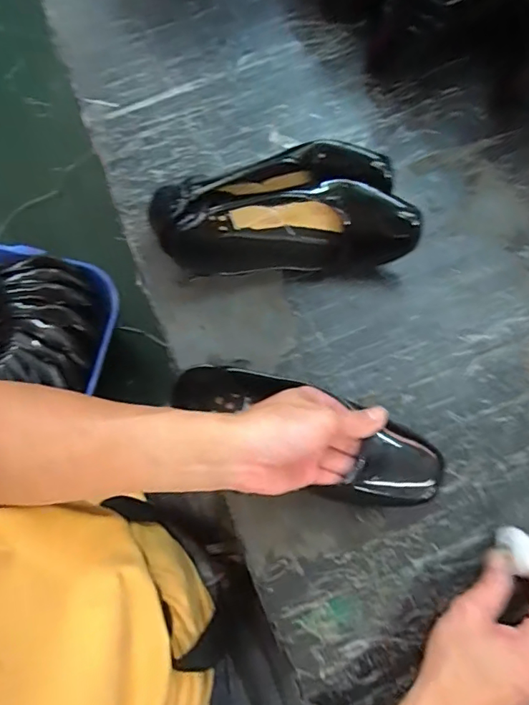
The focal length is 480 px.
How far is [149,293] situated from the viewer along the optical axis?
0.522 metres

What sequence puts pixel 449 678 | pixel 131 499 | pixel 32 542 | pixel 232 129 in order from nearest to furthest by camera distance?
pixel 449 678, pixel 32 542, pixel 131 499, pixel 232 129

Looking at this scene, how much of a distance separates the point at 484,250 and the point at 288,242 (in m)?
0.208

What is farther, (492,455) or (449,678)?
(492,455)

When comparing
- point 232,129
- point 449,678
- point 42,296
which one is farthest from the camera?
point 42,296

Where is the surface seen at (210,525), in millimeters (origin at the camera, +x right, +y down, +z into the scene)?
(-61, 206, 599)

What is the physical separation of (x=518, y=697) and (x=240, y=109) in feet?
2.014

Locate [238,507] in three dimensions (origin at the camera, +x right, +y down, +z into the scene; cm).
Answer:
(-2.0, 13.6, 44.1)

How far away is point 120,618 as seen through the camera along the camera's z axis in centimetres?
37.3

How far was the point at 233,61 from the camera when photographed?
23.27 inches

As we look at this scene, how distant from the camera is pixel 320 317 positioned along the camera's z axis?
0.485 meters

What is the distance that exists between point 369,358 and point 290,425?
152mm

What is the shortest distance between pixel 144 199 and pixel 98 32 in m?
0.282

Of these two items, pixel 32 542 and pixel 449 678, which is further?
pixel 32 542

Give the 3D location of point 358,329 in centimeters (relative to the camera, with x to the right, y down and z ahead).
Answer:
(9.7, -2.4, 47.8)

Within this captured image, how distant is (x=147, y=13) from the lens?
636 millimetres

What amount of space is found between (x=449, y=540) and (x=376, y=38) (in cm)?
55.5

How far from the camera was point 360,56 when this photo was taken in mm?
570

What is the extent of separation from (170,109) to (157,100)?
0.077 feet

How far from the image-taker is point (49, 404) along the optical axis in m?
0.367

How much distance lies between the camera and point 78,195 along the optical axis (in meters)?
1.563

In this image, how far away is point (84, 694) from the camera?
31.8 centimetres

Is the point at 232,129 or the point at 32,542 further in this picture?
the point at 232,129
